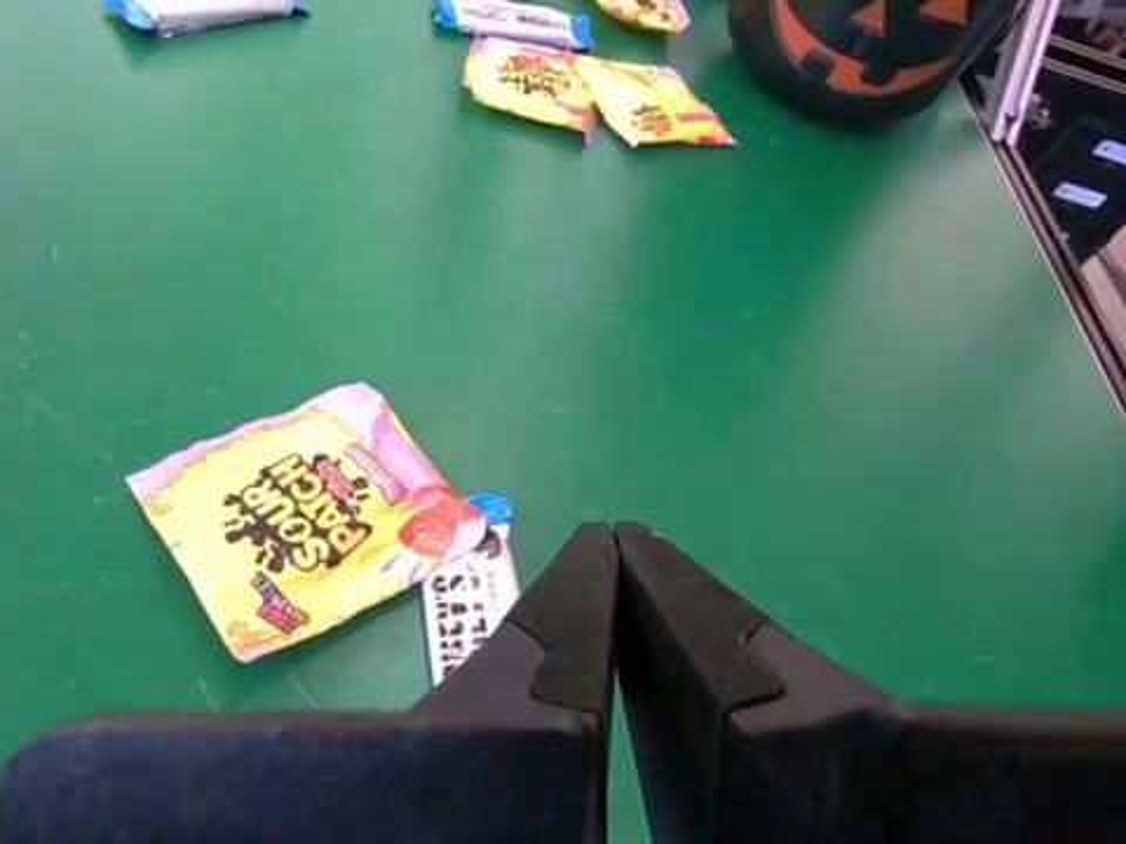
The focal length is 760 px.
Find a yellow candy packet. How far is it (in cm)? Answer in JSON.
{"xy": [306, 512], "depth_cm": 22.1}
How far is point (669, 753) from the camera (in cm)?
7.5
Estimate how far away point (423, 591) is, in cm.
22.4
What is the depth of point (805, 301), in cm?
35.8
